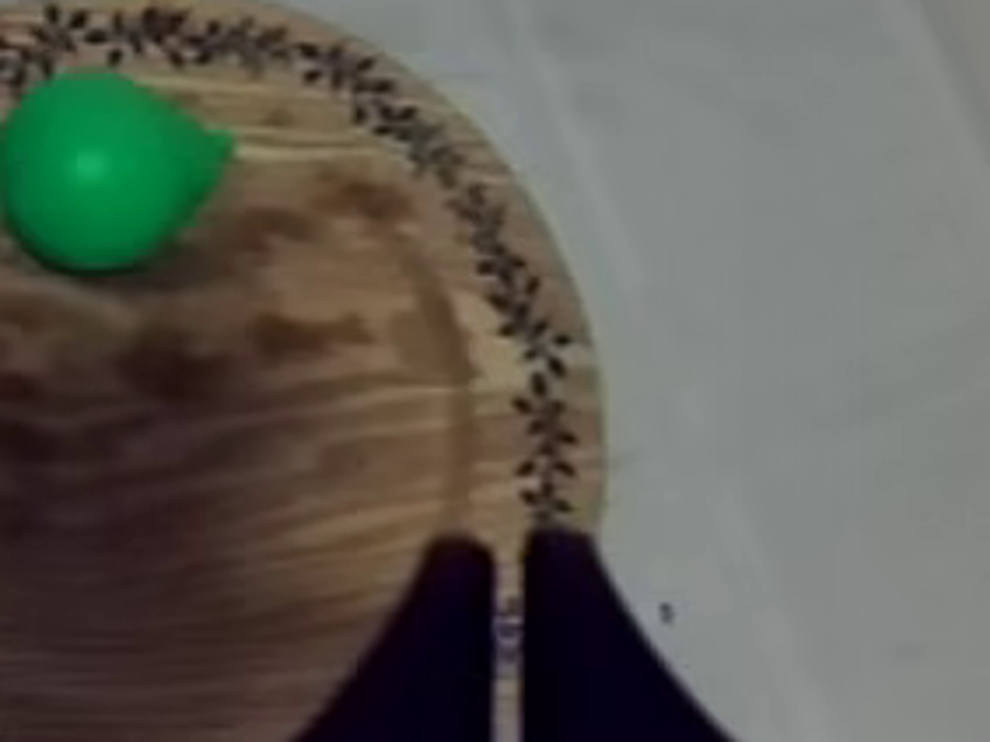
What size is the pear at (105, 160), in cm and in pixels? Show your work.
Real size ~ 6.3 cm
Edge pixels: (46, 260), (148, 89)
Apparent size = sqrt((148 - 46)**2 + (260 - 89)**2) = 199 px
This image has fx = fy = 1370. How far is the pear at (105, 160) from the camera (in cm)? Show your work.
Depth = focal length * real size / apparent size = 1370 * 6.3 / 199 = 43.4 cm
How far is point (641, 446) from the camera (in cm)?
50.6
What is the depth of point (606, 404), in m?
0.505
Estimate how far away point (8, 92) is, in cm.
44.7
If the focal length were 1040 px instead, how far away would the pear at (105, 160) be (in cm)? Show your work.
Depth = focal length * real size / apparent size = 1040 * 6.3 / 199 = 32.9 cm
